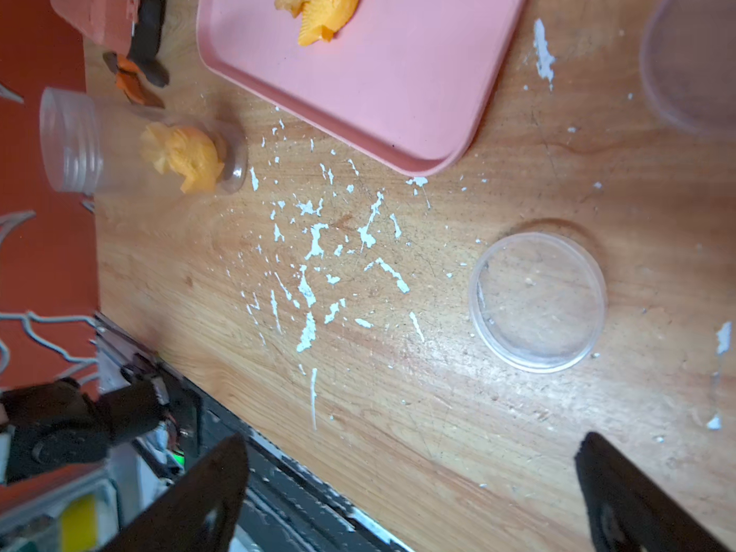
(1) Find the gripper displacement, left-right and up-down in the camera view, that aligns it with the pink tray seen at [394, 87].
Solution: Left: 0.014 m and up: 0.075 m
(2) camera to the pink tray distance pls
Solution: ~0.220 m
